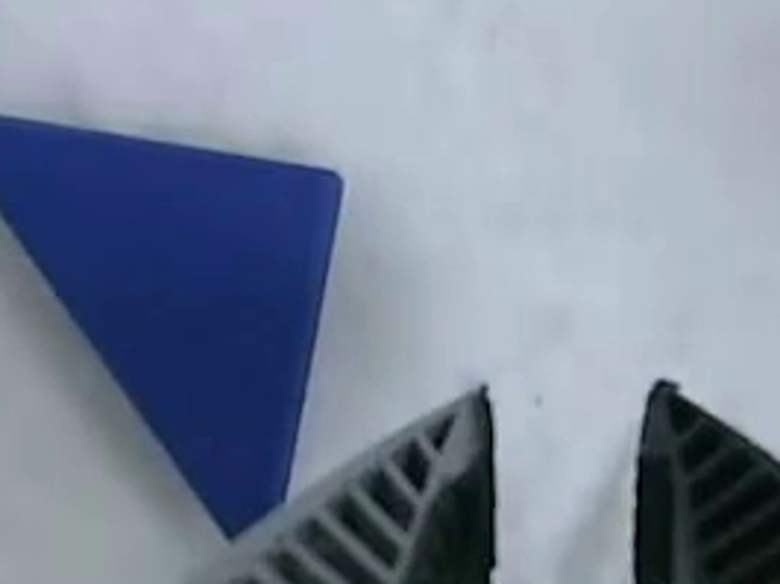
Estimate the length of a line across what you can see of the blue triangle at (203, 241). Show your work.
True size ≈ 3.0 cm
Opposite edges: (80, 328), (309, 168)
Size in the image = √((309 − 80)² + (328 − 168)²) = 279 px
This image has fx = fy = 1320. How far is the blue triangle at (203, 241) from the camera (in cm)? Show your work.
Depth = focal length × true size / size in the image = 1320 × 3.0 / 279 = 14.2 cm
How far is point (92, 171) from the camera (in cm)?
14.8
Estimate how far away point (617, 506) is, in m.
0.155
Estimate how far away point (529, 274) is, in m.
0.156
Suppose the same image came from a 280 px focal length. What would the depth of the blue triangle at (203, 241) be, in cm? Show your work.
Depth = focal length × true size / size in the image = 280 × 3.0 / 279 = 3.0 cm
